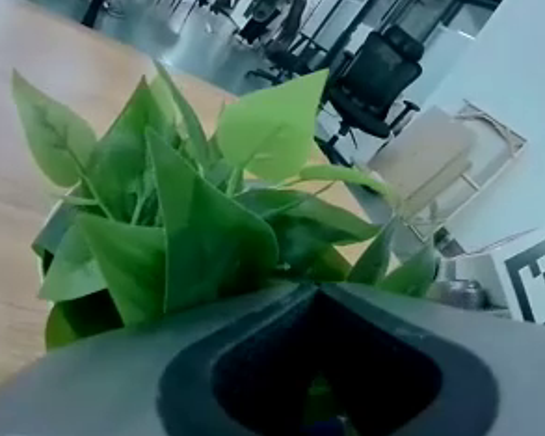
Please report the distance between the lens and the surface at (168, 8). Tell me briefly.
3.03 m.

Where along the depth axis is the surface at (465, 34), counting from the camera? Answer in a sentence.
It's 2.37 m away.

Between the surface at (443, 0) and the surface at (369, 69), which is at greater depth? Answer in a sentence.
It would be the surface at (443, 0).

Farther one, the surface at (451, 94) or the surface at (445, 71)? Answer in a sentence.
The surface at (445, 71) is the more distant one.

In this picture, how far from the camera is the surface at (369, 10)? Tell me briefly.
About 3.62 m from the camera.

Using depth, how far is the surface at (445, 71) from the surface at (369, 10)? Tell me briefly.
Straight line: 2.09 m.

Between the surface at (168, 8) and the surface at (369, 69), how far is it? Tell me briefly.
Around 2.99 m.

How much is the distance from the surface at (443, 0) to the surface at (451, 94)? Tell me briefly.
Best guess: 1.74 m.

